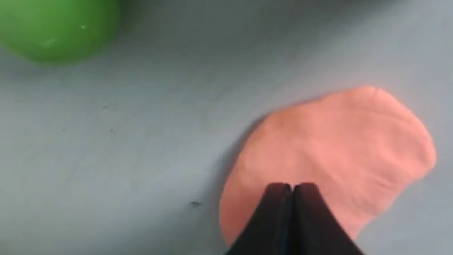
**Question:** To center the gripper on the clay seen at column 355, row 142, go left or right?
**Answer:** Right.

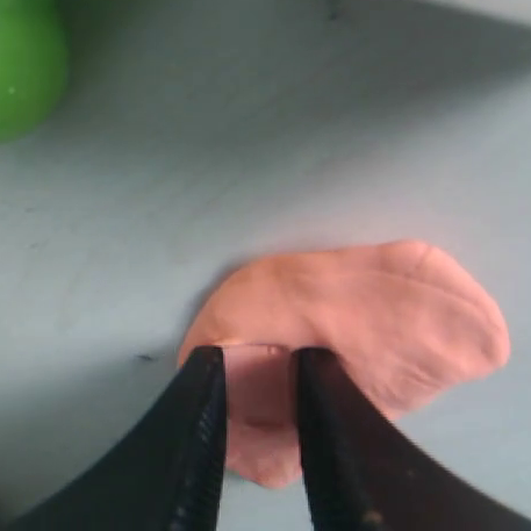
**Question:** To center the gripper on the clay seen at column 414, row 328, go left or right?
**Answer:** Right.

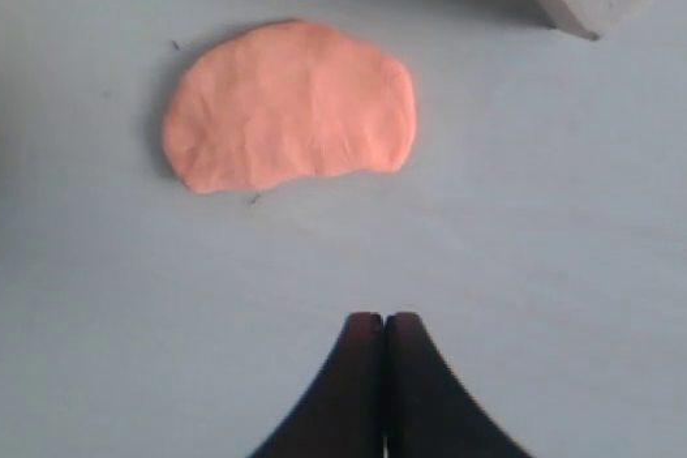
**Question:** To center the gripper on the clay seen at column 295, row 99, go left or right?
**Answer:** Left.

